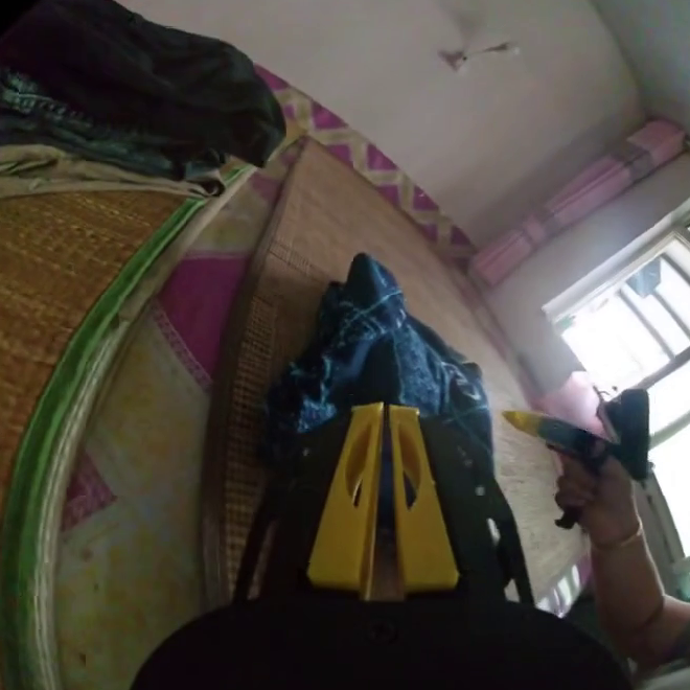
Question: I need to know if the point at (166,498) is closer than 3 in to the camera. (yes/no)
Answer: No

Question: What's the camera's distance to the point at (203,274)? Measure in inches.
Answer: 14.1 in

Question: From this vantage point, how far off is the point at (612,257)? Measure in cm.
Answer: 162.8 cm

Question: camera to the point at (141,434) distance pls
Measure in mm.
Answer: 200 mm

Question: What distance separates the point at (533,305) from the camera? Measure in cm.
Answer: 202.8 cm

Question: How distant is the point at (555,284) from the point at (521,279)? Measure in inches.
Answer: 12.0 in

